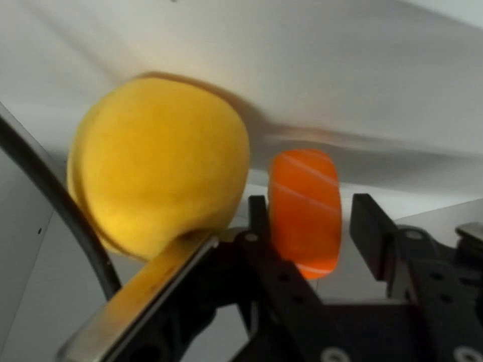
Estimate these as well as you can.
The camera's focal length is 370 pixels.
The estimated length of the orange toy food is 55 mm.
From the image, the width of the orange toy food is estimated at 28 mm.
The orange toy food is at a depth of 151 mm.
